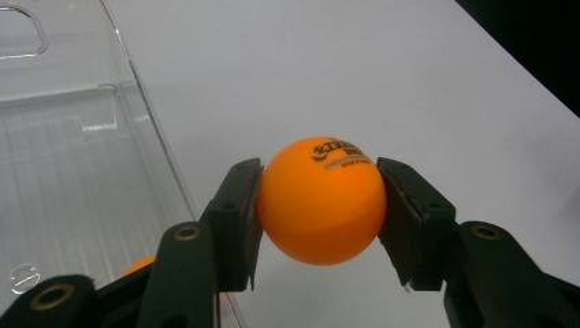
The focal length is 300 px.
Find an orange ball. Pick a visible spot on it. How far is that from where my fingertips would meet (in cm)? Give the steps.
Where the fingertips would meet: at (315, 183), depth: about 11.4 cm
Orange ball: at (323, 194), depth: about 7.0 cm
Forward = object depth - fingertip depth = 7.0 - 11.4 = -4.4 cm
Right of the fingertips: about -0.2 cm
Down from the fingertips: about 0.0 cm
Straight-line distance = sqrt(forward^2 + right^2 + down^2) = sqrt((-4.4)^2 + (-0.2)^2 + 0.0^2) = 4.4 cm
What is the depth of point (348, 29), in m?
0.38
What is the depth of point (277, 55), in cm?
30.9
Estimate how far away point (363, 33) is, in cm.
38.2
